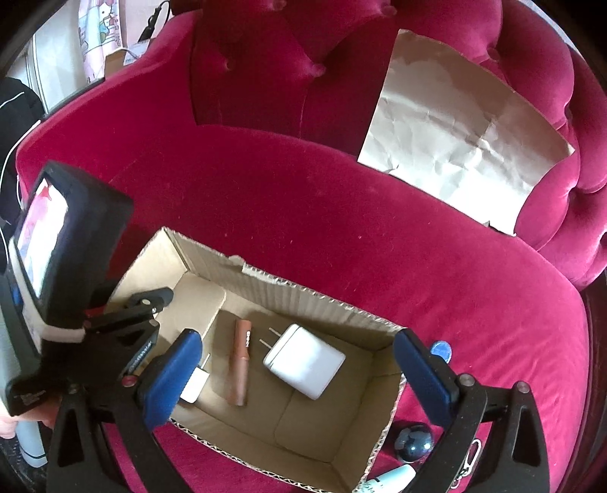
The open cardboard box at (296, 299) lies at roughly 16.5 centimetres from the camera.
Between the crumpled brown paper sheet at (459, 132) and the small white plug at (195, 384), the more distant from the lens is the crumpled brown paper sheet.
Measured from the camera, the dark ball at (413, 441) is 12.3 centimetres away.
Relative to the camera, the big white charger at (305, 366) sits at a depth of 15.8 centimetres.
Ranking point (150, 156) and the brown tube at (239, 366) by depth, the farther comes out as point (150, 156).
